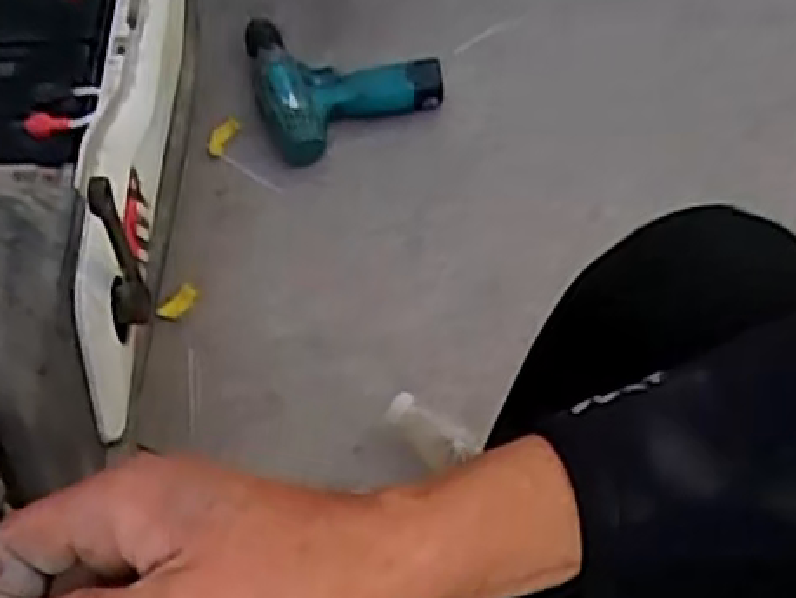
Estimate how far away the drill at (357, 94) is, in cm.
111.4
